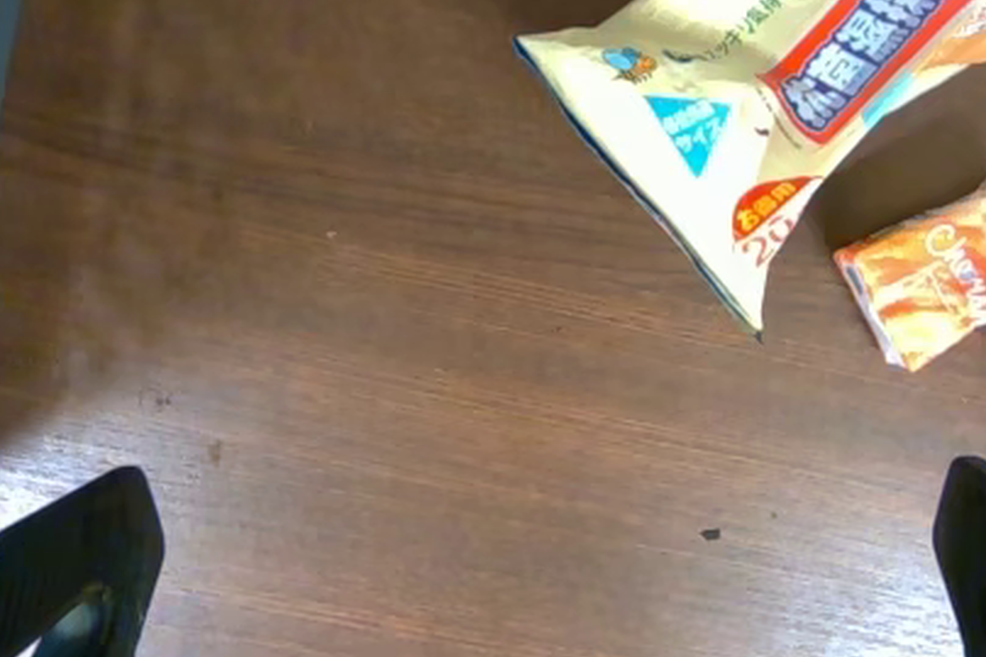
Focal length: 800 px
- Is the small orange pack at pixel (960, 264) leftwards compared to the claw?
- no
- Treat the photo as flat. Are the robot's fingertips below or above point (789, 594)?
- above
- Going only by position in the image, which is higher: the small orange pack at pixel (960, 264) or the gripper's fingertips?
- the small orange pack at pixel (960, 264)
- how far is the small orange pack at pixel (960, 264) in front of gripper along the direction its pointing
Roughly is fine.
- around 19 cm
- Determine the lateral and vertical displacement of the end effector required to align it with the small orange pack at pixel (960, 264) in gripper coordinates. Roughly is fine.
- right 15 cm, down 7 cm
